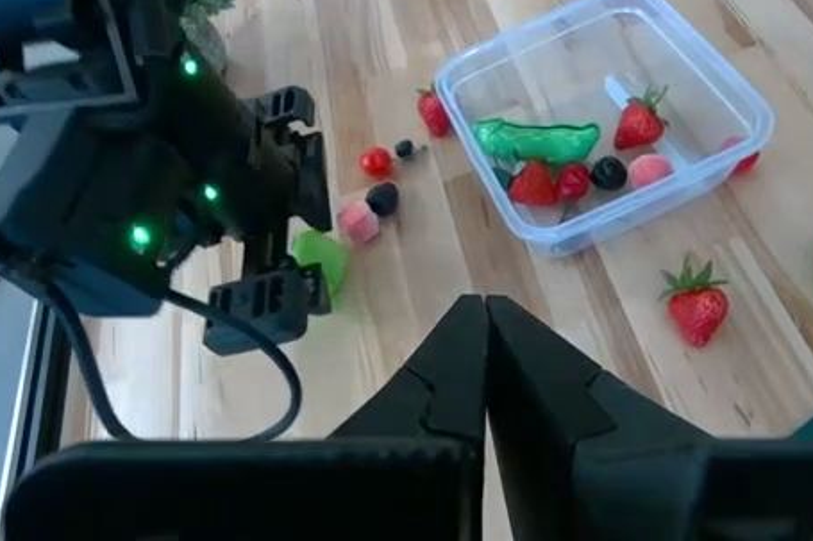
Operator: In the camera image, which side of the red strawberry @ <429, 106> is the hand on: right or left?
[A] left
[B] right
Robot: [B] right
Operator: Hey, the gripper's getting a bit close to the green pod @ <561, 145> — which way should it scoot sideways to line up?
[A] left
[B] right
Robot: [B] right
